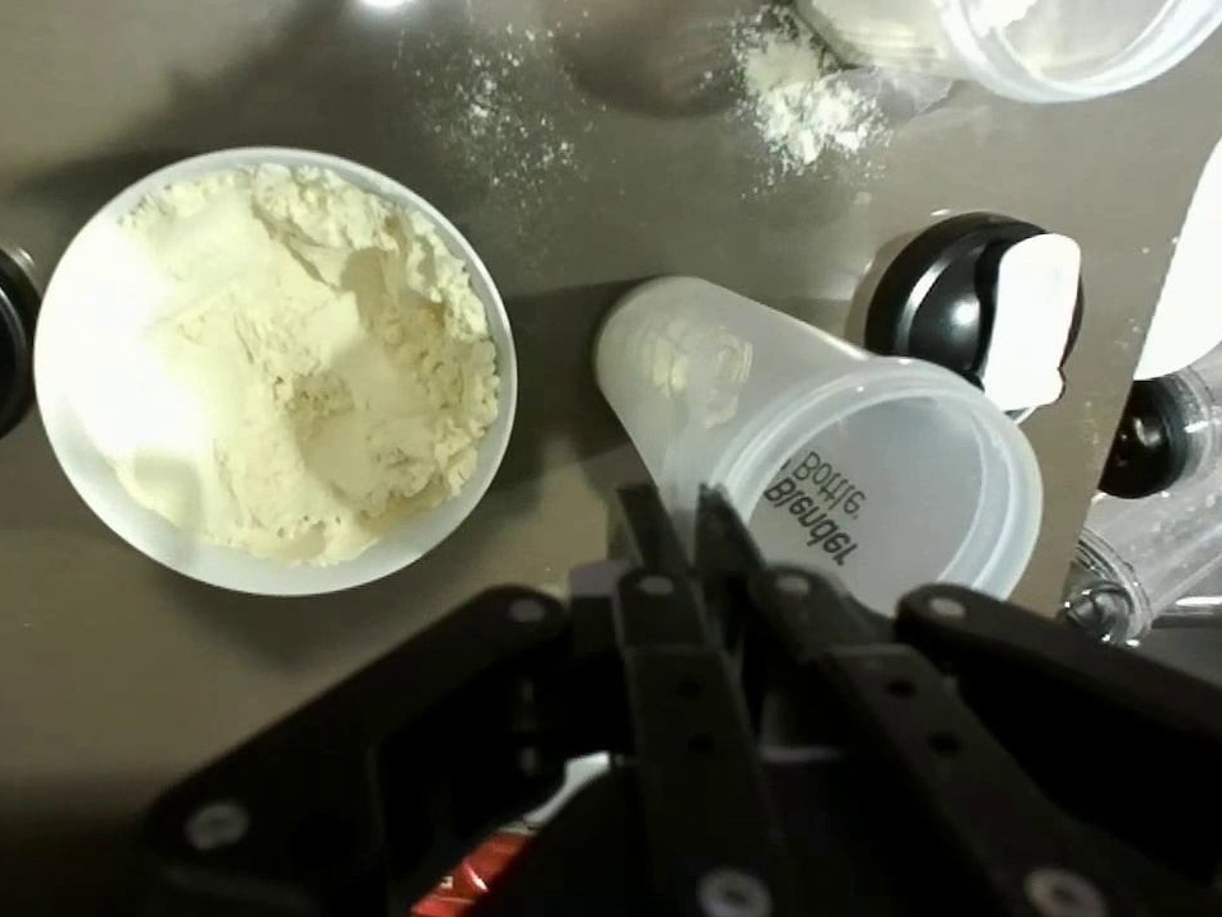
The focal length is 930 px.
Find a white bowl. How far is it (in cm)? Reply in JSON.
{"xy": [87, 333], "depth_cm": 31.4}
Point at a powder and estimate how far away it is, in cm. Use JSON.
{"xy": [313, 386], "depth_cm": 37.7}
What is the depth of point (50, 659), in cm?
42.7
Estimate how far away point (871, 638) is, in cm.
11.1
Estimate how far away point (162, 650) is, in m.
0.435
